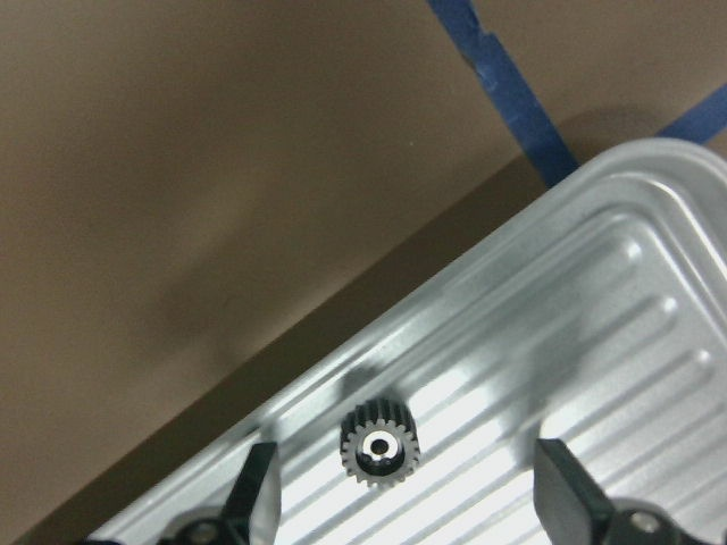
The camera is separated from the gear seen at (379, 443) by 5.6 inches.
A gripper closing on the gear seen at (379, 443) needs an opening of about 0.8 inches.
